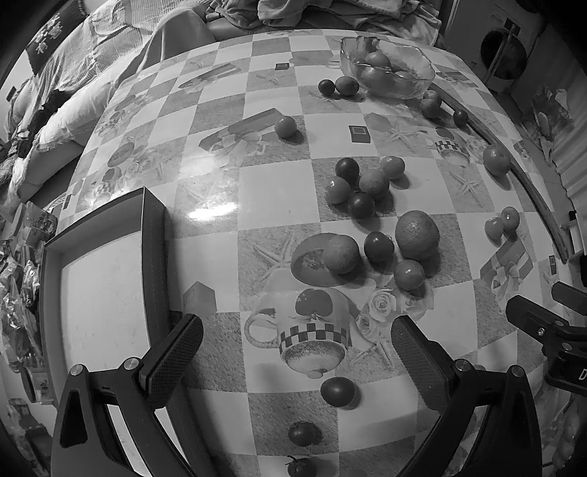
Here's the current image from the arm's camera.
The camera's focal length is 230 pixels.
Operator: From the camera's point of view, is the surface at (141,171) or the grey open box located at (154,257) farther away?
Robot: The surface at (141,171)
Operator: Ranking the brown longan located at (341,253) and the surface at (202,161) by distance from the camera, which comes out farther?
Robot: The surface at (202,161)
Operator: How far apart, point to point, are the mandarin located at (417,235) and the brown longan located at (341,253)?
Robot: Approx. 56 mm
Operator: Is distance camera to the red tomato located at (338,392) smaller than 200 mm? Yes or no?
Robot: Yes
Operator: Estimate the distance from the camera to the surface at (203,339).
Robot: Approx. 157 mm
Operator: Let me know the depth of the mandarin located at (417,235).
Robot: Approx. 140 mm
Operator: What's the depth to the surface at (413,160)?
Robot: Approx. 192 mm
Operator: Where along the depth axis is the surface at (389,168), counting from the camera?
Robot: Approx. 173 mm
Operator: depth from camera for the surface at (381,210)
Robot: Approx. 178 mm
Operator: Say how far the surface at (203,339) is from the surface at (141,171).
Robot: Approx. 201 mm
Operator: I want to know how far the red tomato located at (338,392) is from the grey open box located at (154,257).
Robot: Approx. 167 mm
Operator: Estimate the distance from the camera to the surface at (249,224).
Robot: Approx. 181 mm
